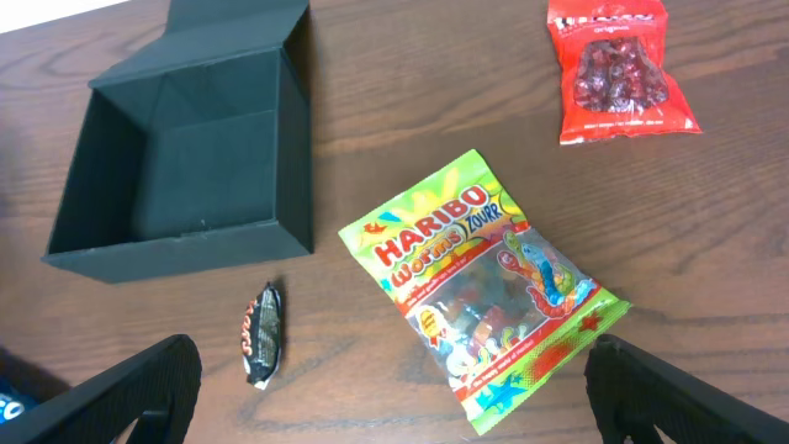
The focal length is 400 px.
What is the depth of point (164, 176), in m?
0.43
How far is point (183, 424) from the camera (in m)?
0.09
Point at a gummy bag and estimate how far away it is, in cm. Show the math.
Location: (502, 307)
Endpoints: (421, 181), (554, 370)
Span in pixels = sqrt((554 - 421)^2 + (370 - 181)^2) = 231 px
Actual span: about 18.1 cm
Distance from the camera = focal length * actual span / span in pixels = 400 * 18.1 / 231 = 31.3 cm
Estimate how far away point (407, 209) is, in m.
0.35
